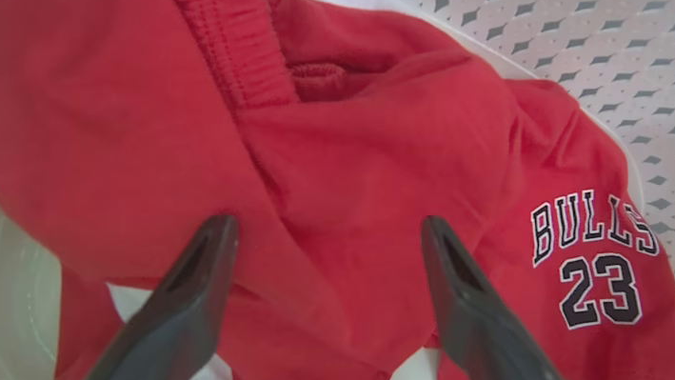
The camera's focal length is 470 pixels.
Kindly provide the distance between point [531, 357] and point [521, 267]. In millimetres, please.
About 145 millimetres.
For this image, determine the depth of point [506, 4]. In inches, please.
About 7.4 inches.
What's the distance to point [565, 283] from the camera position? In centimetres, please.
About 20.3 centimetres.
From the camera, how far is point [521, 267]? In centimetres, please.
About 20.7 centimetres.
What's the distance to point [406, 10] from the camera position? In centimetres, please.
About 19.6 centimetres.
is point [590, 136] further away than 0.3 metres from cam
No.
